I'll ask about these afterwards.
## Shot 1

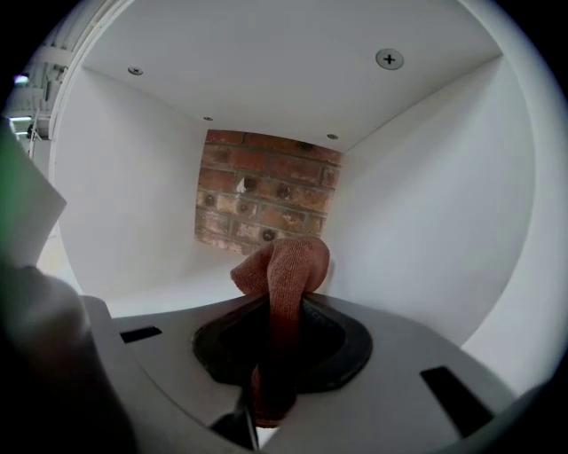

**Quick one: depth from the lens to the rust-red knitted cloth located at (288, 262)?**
10.2 cm

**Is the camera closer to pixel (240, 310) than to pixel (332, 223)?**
Yes

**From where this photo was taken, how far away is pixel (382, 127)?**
9.3 cm

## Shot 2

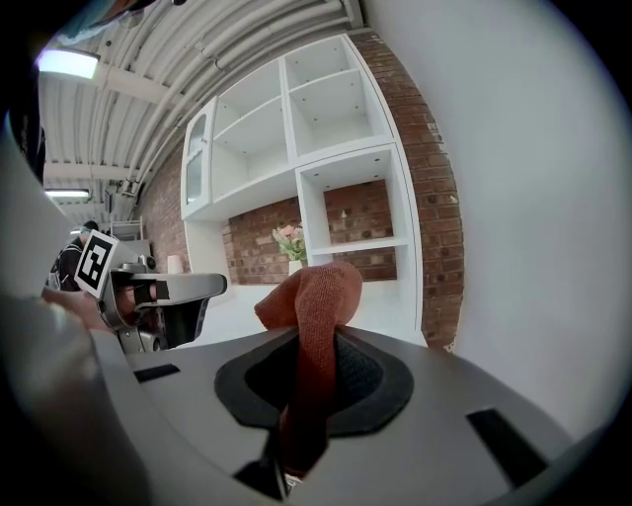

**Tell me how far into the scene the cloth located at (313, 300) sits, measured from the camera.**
10.0 cm

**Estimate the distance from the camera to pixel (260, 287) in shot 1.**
10.7 cm

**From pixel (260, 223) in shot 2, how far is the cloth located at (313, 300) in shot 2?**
84.7 cm

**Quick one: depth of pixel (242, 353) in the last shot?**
6.1 cm

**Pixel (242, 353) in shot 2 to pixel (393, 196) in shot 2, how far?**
51.4 cm

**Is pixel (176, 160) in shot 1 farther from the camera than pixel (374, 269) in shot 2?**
No

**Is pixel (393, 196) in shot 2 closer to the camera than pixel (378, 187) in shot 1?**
No

